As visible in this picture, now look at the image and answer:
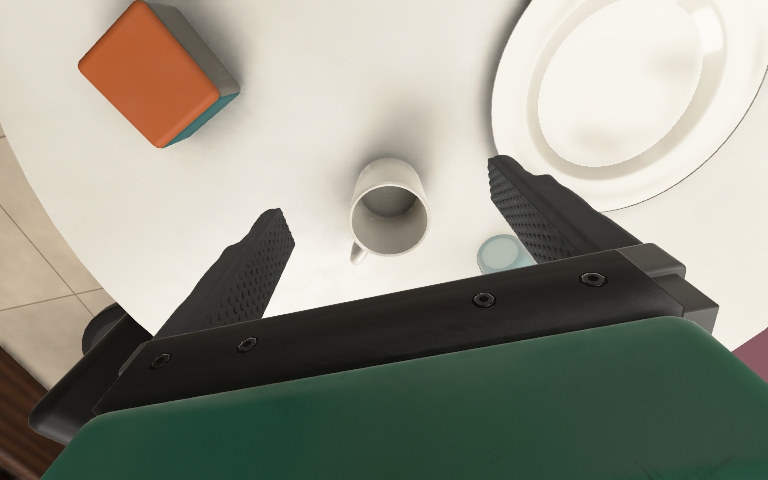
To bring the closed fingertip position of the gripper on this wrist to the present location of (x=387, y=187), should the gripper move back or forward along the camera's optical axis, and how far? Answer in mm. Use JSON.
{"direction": "forward", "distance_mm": 214}

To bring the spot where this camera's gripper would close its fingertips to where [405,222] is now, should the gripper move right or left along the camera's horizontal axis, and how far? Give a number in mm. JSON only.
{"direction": "right", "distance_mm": 24}

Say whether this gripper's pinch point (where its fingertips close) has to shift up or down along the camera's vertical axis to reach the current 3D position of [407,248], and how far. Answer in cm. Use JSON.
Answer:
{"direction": "down", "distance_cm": 2.8}

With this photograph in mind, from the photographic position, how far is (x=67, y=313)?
4.740 feet

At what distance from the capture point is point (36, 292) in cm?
139.3

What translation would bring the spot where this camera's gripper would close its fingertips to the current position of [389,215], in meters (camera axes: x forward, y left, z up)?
(0.231, -0.006, 0.010)

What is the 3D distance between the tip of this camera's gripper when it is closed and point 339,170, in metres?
0.225

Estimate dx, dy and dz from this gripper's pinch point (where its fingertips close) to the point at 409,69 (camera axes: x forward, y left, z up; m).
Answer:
(0.160, -0.025, 0.152)

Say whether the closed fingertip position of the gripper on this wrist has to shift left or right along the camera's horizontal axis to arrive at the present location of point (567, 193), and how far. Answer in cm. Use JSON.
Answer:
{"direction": "right", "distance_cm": 6.3}

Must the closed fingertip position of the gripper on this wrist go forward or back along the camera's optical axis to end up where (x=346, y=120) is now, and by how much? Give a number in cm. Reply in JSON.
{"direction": "forward", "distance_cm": 18.4}

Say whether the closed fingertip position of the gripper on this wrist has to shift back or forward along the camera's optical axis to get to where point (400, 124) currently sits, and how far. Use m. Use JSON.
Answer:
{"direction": "forward", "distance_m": 0.186}

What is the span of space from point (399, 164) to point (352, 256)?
0.362 feet

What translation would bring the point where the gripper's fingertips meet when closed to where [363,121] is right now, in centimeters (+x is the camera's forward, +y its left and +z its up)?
(18.4, 2.3, 10.8)

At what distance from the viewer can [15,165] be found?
114.0 centimetres

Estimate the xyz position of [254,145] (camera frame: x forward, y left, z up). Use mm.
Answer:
(382, 144, 105)

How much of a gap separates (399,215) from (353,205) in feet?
0.354

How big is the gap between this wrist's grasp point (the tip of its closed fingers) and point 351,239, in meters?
0.258

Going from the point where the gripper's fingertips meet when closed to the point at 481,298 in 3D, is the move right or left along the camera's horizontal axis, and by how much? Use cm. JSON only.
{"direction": "right", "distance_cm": 1.9}

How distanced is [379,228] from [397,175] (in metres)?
0.080

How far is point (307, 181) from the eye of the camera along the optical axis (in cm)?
40.2
